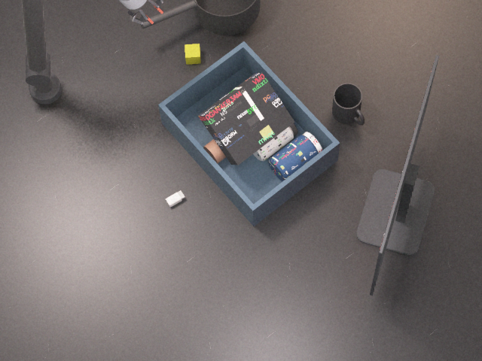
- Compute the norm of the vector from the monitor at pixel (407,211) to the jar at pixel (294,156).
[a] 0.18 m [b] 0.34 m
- [b] 0.34 m
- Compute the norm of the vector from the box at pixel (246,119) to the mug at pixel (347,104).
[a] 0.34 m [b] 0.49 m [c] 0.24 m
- [a] 0.34 m
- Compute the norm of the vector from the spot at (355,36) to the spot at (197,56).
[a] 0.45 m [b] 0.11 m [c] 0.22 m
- [a] 0.45 m
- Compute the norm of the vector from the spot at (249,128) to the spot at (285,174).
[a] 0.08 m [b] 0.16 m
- [b] 0.16 m
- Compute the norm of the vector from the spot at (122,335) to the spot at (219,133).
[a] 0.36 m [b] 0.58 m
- [b] 0.58 m
